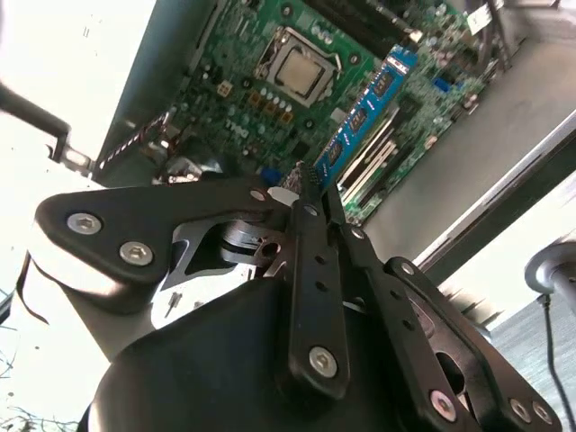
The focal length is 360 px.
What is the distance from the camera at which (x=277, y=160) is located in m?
0.395

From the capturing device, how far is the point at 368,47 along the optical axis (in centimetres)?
32.7

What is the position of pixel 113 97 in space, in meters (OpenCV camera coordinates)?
(-0.111, -0.074, 0.228)

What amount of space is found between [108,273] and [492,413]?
0.091m

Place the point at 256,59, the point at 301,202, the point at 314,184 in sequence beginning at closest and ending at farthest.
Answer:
the point at 301,202
the point at 314,184
the point at 256,59

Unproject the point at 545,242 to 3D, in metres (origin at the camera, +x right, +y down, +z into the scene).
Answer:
(0.319, 0.036, 0.435)

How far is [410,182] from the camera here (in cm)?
38.3

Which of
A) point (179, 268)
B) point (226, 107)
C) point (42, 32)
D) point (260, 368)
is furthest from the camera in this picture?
point (226, 107)

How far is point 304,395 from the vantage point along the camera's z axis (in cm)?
6.2

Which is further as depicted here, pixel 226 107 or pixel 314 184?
pixel 226 107

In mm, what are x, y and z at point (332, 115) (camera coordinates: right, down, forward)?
(47, -100, 364)

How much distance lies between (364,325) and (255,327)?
0.101ft

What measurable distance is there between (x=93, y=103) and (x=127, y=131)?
0.055m

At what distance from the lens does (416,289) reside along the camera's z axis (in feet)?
0.373

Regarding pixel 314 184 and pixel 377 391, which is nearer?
pixel 377 391

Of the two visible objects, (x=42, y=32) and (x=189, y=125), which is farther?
(x=189, y=125)

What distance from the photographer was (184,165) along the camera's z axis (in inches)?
12.50

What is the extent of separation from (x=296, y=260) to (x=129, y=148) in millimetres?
262

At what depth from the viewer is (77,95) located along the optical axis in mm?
228

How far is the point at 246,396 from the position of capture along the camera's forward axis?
0.061 m

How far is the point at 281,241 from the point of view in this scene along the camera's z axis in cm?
11.8

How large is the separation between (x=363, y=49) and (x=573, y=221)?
325mm

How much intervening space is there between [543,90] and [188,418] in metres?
0.331
